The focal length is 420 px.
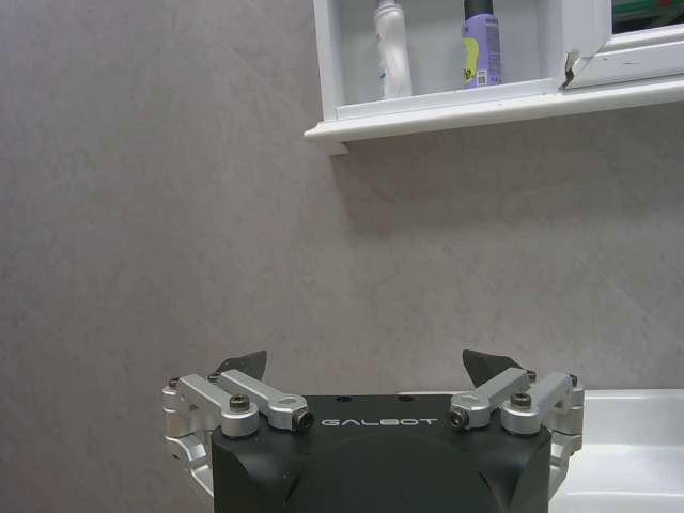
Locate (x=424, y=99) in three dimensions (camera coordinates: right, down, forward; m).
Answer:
(0.096, -0.192, 0.492)

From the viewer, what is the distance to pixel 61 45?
69.3 cm

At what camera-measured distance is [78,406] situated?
760 millimetres

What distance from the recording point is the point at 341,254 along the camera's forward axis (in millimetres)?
638

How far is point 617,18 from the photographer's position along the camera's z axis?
0.465 m

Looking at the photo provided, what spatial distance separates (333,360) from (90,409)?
47.0cm

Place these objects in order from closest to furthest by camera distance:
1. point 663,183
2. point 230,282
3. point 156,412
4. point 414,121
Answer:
point 414,121
point 663,183
point 230,282
point 156,412

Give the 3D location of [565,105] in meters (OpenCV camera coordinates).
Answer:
(0.242, -0.172, 0.452)

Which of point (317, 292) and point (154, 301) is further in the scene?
point (154, 301)

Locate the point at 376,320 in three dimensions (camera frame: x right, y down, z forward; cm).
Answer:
(5.1, 8.7, 63.9)

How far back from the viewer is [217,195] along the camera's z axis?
667 millimetres

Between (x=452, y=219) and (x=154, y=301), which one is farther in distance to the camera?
(x=154, y=301)

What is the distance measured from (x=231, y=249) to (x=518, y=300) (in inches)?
17.42

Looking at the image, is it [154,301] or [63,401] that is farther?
[63,401]

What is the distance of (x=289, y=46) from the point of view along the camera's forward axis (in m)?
0.621

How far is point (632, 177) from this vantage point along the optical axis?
55.2cm

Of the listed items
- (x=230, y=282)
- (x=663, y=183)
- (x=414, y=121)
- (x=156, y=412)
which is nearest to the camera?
(x=414, y=121)

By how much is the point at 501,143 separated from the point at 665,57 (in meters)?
0.193

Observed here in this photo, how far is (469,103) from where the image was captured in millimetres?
483

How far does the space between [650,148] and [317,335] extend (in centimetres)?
52.8

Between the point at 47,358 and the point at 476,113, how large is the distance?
0.826 m

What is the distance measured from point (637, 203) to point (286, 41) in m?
0.543

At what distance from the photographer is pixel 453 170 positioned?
594 millimetres
